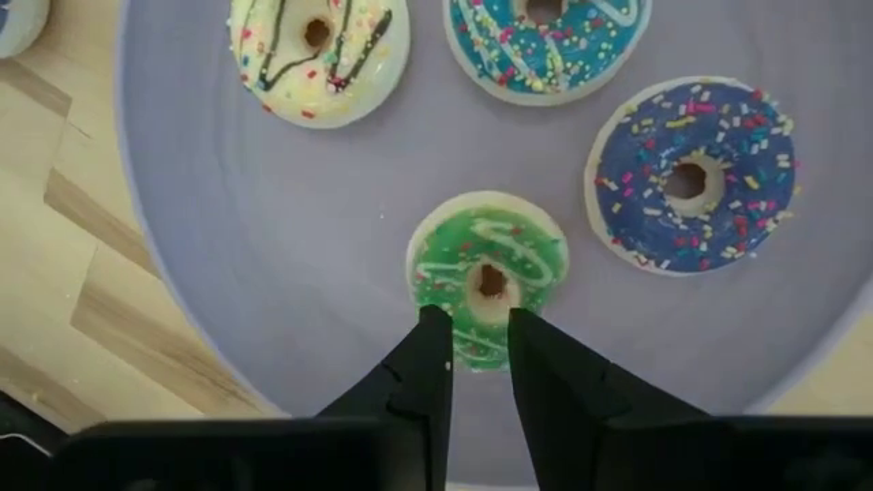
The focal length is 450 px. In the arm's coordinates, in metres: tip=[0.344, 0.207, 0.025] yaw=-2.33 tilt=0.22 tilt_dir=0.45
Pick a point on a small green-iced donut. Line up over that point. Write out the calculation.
Small green-iced donut: pixel (487, 273)
Going straight down, the gripper lands at: (486, 304)
Gap right in the image ≈ 0.000 m
Gap up in the image ≈ 0.008 m
Image right, in the arm's axes = (cos(yaw), sin(yaw)) = (cos(-2.33), sin(-2.33)) = (-0.688, -0.725)
Image up, in the arm's axes = (-sin(yaw), cos(yaw)) = (0.725, -0.688)
Move = gap right × image right + gap up × image up = 0.000 × (-0.688, -0.725) + 0.008 × (0.725, -0.688) = (0.006, -0.006) m
New position = tip + move = (0.344, 0.207) + (0.006, -0.006) = (0.350, 0.201) m
Length of the move = √(0.006² + (-0.006)²) = 0.008 m
Lined up before moving (within 0.02 m)? 0.008 < 0.02, so yes
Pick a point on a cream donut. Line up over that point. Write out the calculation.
Cream donut: pixel (318, 49)
Going straight down, the gripper lands at: (486, 304)
Gap right in the image ≈ -0.047 m
Gap up in the image ≈ 0.066 m
Image right, in the arm's axes = (cos(yaw), sin(yaw)) = (cos(-2.33), sin(-2.33)) = (-0.688, -0.725)
Image up, in the arm's axes = (-sin(yaw), cos(yaw)) = (0.725, -0.688)
Move = gap right × image right + gap up × image up = -0.047 × (-0.688, -0.725) + 0.066 × (0.725, -0.688) = (0.080, -0.011) m
New position = tip + move = (0.344, 0.207) + (0.080, -0.011) = (0.424, 0.196) m
Length of the move = √(0.080² + (-0.011)²) = 0.081 m
Lined up before moving (within 0.02 m)? 0.081 ≥ 0.02, so no
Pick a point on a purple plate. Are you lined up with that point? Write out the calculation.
Purple plate: pixel (246, 233)
Going straight down, the gripper lands at: (486, 304)
Gap right in the image ≈ -0.077 m
Gap up in the image ≈ 0.013 m
Image right, in the arm's axes = (cos(yaw), sin(yaw)) = (cos(-2.33), sin(-2.33)) = (-0.688, -0.725)
Image up, in the arm's axes = (-sin(yaw), cos(yaw)) = (0.725, -0.688)
Move = gap right × image right + gap up × image up = -0.077 × (-0.688, -0.725) + 0.013 × (0.725, -0.688) = (0.062, 0.047) m
New position = tip + move = (0.344, 0.207) + (0.062, 0.047) = (0.406, 0.254) m
Length of the move = √(0.062² + 0.047²) = 0.078 m
Lined up (within 0.02 m)? 0.078 ≥ 0.02, so no
